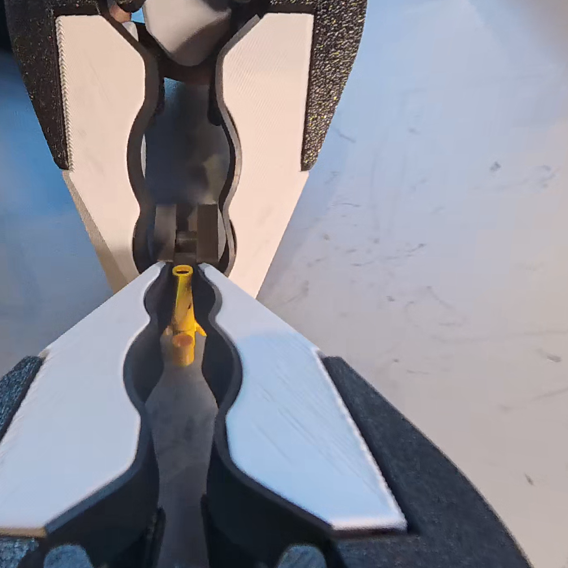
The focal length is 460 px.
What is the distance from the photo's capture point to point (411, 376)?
174 millimetres

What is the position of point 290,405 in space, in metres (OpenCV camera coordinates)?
(0.000, 0.023, 0.083)

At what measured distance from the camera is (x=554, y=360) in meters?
0.18

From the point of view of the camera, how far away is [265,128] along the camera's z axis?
136 mm

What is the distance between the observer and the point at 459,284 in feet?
0.64

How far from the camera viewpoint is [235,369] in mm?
92

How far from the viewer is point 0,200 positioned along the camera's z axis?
0.18 meters

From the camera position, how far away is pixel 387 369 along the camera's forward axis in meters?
0.17

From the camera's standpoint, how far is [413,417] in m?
0.17

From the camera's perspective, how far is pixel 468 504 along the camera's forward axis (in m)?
0.07

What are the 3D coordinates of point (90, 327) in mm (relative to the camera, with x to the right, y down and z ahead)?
(-44, 10, 95)

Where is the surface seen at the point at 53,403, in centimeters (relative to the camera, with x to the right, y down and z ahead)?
(-4.2, 2.2, 7.4)
